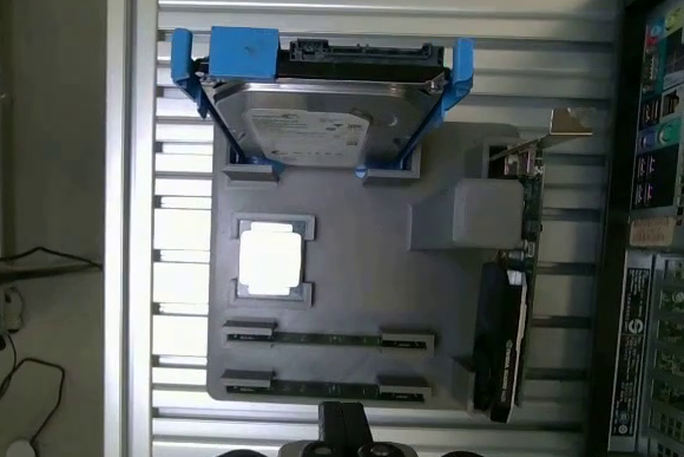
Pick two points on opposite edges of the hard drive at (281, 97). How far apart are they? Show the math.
True span ≈ 11.2 cm
Edge pixels: (188, 92), (449, 107)
Span in the image = √((449 - 188)² + (107 - 92)²) = 261 px
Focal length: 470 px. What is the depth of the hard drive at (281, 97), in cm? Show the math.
Depth = focal length · true span / span in the image = 470 · 11.2 / 261 = 20.2 cm
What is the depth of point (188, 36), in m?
0.172
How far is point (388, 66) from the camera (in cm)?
18.1
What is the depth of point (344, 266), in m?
0.332
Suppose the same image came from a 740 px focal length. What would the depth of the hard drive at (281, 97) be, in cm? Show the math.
Depth = focal length · true span / span in the image = 740 · 11.2 / 261 = 31.8 cm
